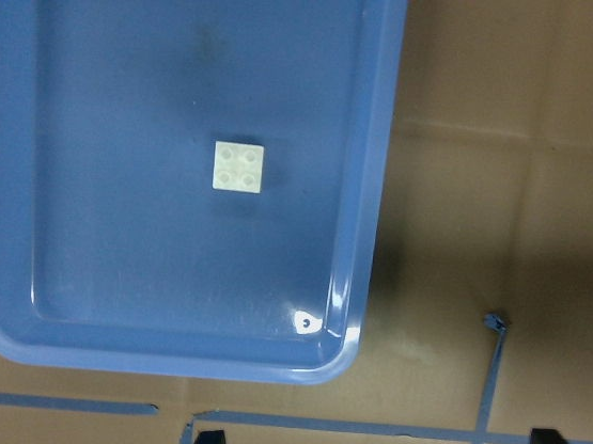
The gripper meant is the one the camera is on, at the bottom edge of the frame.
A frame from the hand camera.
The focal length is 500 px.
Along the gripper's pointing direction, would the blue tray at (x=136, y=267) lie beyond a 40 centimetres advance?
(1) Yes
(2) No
2
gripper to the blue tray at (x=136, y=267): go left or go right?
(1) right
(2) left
2
